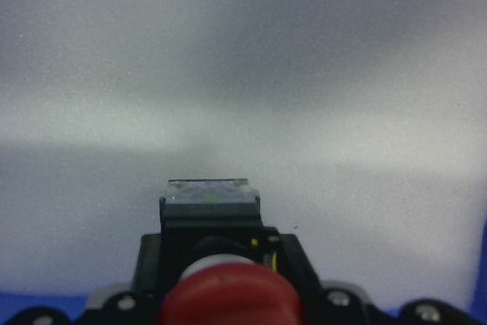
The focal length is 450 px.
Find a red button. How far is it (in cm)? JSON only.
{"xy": [225, 297], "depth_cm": 11.0}
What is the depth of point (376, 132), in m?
0.210
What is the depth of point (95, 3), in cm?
19.0
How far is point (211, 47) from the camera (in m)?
0.197
